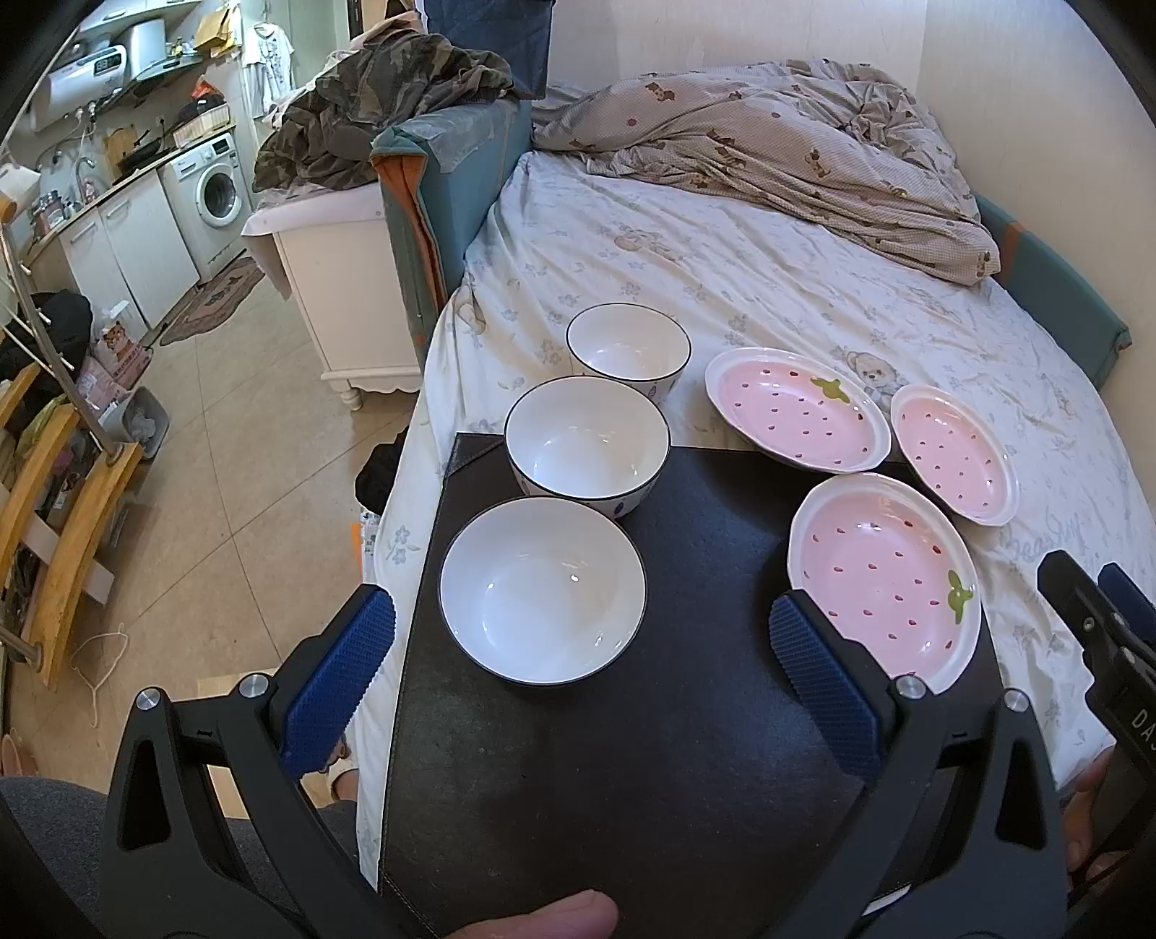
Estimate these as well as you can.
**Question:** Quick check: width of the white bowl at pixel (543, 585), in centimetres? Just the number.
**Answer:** 11.3

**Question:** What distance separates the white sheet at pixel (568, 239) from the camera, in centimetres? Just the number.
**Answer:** 60.0

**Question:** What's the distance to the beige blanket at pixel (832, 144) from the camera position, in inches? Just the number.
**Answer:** 28.7

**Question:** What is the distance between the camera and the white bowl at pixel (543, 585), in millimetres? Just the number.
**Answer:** 276

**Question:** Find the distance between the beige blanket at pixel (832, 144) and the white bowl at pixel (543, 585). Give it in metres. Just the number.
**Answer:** 1.138

